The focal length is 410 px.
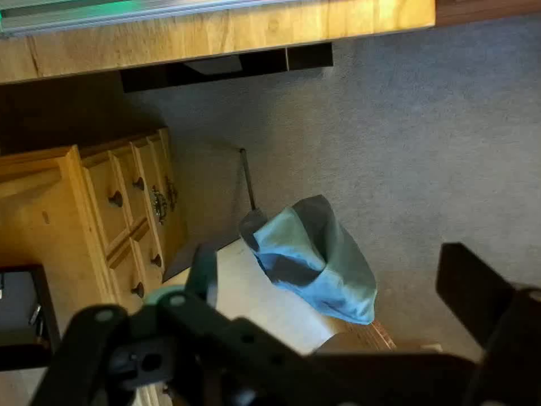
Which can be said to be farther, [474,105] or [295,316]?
[474,105]

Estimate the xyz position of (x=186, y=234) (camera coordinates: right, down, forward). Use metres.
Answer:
(-0.280, 0.106, 1.357)

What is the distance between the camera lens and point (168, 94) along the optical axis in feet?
4.320

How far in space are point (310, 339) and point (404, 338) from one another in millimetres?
645

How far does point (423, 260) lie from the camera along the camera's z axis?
4.906 feet

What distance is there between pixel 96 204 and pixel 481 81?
1.232m

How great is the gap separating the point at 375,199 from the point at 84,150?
974 mm

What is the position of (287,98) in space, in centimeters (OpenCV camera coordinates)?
(5.4, -33.5, 133.3)

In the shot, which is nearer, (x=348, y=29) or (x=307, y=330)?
(x=348, y=29)

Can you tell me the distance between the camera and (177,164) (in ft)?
4.513

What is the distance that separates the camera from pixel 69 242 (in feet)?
2.141

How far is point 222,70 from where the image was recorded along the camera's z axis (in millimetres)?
1228

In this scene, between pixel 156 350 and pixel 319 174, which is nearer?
pixel 156 350

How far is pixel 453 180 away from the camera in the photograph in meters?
1.426

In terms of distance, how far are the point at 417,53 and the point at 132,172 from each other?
0.956m

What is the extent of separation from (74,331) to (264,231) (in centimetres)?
54.7

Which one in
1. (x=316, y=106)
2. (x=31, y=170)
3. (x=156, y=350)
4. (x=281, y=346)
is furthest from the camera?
(x=316, y=106)

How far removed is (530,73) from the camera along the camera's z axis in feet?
4.424

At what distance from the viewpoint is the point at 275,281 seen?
2.806ft

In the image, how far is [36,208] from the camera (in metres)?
0.640

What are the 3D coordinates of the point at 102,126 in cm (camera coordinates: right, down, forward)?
(-55.2, -25.1, 133.8)

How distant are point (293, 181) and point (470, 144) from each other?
0.594 metres

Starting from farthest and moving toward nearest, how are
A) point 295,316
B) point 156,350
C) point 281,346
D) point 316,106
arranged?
point 316,106
point 295,316
point 156,350
point 281,346
